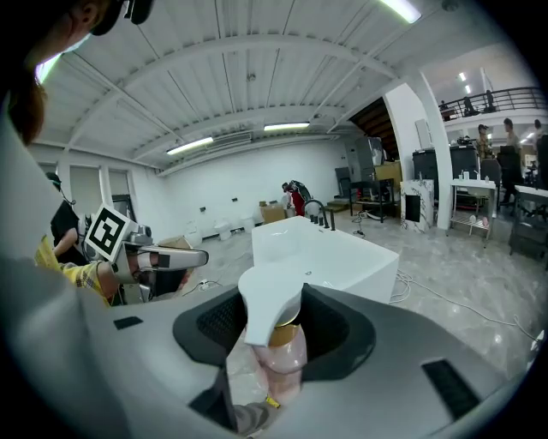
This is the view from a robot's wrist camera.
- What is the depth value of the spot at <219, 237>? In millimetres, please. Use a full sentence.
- In camera coordinates, the spot at <219, 237> has a depth of 3979 mm.
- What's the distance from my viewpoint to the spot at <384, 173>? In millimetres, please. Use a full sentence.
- From the viewpoint of this photo, the spot at <384, 173> is 2248 mm away.
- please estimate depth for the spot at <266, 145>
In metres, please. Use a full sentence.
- From where the picture was taken, the spot at <266, 145> is about 3.657 m away.
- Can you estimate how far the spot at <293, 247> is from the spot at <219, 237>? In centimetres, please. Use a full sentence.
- The vector from the spot at <219, 237> to the spot at <293, 247> has a length of 304.7 cm.
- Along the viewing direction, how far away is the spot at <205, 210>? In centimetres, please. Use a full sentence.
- The spot at <205, 210> lies at roughly 400.0 cm from the camera.
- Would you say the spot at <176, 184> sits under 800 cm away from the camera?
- Yes.
